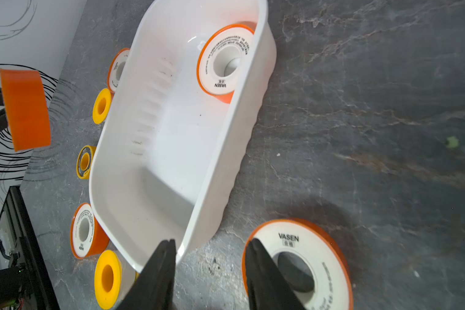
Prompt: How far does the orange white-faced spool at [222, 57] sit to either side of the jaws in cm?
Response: 1.2 cm to the right

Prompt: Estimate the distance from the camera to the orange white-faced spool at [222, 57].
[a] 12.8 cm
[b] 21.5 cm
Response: [b] 21.5 cm

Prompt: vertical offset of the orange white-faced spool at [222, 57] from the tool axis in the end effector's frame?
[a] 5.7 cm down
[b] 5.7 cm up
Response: [b] 5.7 cm up

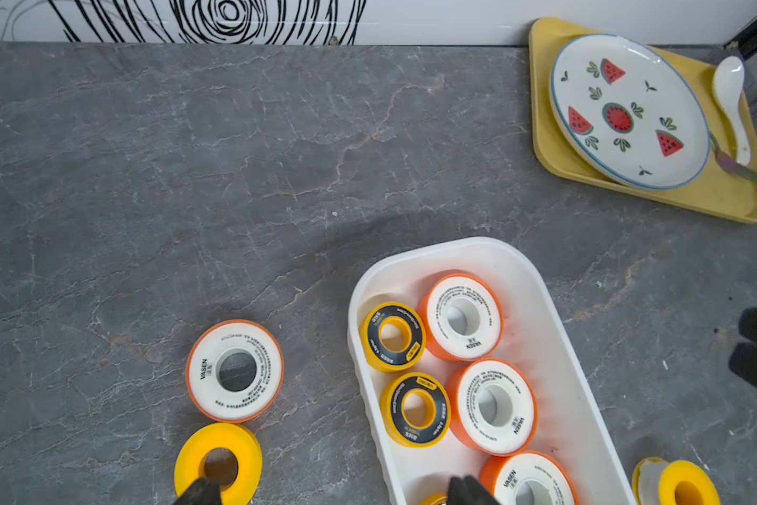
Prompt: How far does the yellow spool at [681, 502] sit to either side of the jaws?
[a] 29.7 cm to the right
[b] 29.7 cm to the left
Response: [a] 29.7 cm to the right

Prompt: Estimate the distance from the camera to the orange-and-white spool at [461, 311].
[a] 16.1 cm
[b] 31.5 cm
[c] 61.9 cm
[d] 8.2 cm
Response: [b] 31.5 cm

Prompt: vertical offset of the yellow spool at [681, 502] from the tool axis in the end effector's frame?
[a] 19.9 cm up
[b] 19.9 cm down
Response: [b] 19.9 cm down

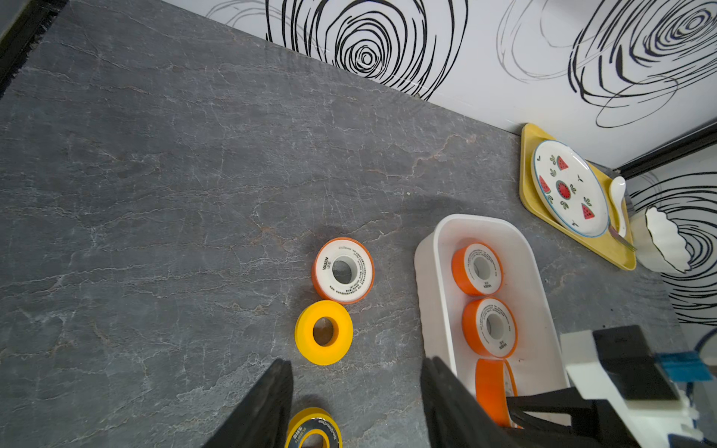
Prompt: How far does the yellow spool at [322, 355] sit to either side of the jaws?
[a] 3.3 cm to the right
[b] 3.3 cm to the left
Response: [b] 3.3 cm to the left

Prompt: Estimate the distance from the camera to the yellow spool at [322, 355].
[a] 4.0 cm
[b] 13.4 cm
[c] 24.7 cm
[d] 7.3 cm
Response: [c] 24.7 cm

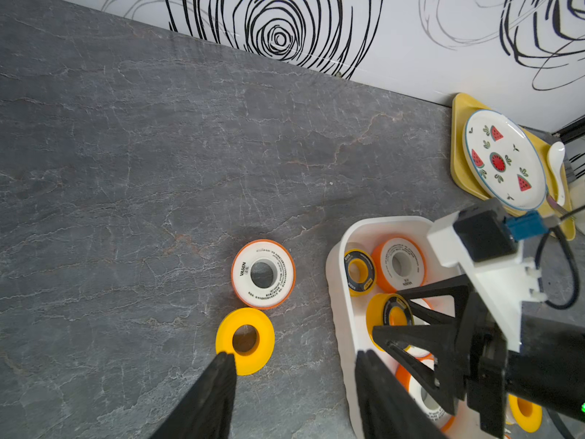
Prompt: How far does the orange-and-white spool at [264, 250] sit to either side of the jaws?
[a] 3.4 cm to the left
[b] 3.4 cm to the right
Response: [a] 3.4 cm to the left

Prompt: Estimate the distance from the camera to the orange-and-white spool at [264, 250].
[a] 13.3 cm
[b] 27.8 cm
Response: [b] 27.8 cm

